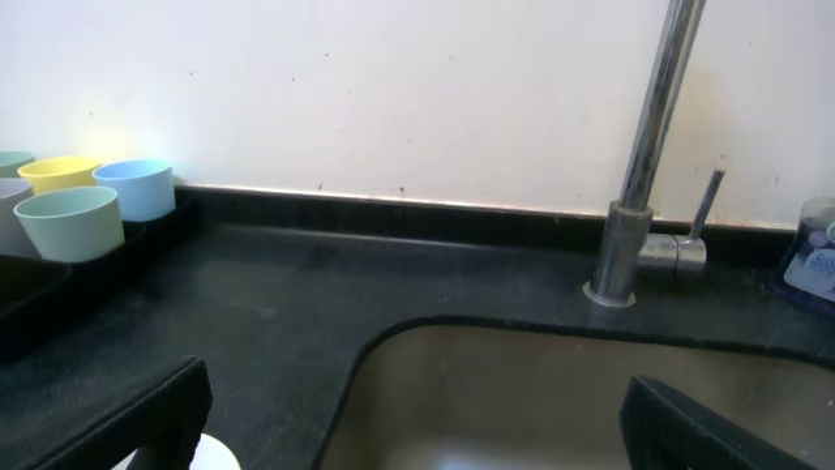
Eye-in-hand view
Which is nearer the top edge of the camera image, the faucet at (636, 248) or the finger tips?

The faucet at (636, 248)

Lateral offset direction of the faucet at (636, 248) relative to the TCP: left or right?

Right

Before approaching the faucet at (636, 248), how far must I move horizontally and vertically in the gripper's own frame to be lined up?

0.183m right, then 0.103m down

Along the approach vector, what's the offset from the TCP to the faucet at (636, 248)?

Roughly 0.249m

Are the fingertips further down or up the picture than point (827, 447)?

Up

